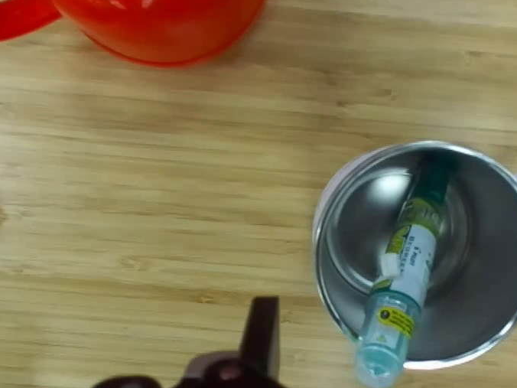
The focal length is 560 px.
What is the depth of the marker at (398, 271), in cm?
23.5
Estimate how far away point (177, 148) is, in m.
0.300
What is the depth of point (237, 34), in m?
0.278
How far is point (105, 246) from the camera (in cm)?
30.8
